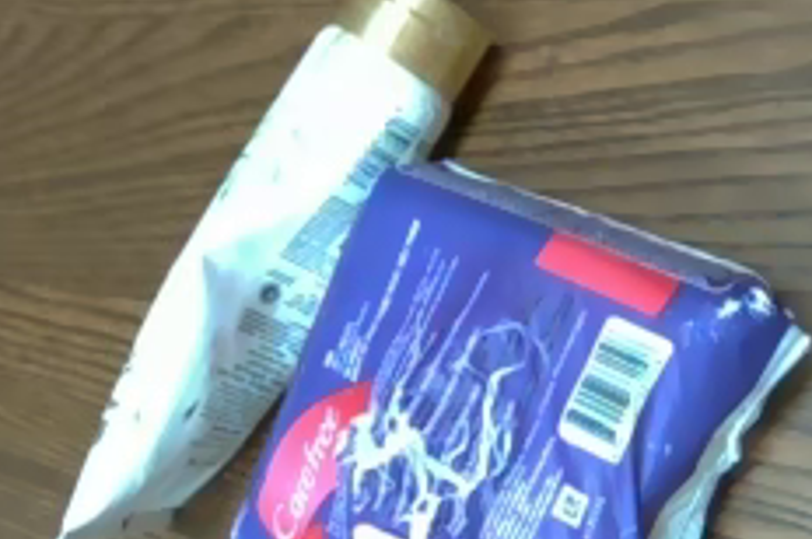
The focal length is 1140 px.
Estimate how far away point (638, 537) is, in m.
0.28
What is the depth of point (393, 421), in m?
0.30
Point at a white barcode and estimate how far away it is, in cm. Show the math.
Position in the image: (631, 355)
Opposite edges: (584, 450), (641, 330)
Size in the image = √((641 − 584)² + (450 − 330)²) = 133 px
Actual size ≈ 3.3 cm
Depth = focal length × actual size ÷ size in the image = 1140 × 3.3 ÷ 133 = 28.3 cm
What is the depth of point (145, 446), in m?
0.37
